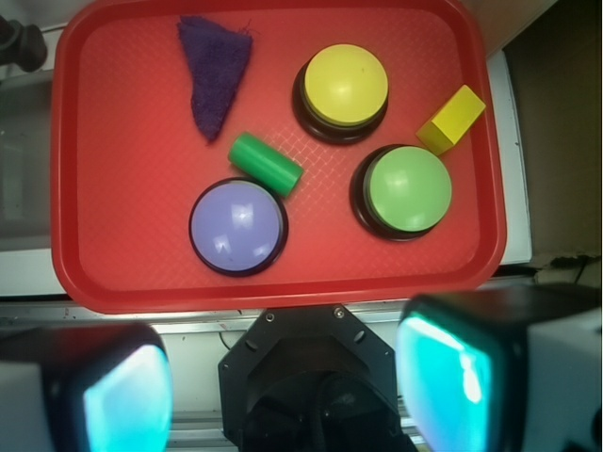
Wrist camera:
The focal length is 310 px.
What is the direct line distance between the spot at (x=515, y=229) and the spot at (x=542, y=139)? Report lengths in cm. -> About 8.9 centimetres.
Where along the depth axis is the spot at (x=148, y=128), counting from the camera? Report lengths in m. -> About 0.280 metres.
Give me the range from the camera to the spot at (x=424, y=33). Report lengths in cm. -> About 29.6 centimetres.
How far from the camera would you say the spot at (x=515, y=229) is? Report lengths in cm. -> About 29.6 centimetres.
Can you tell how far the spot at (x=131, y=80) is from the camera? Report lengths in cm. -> About 28.0 centimetres.
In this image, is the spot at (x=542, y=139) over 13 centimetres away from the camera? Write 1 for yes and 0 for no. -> 1
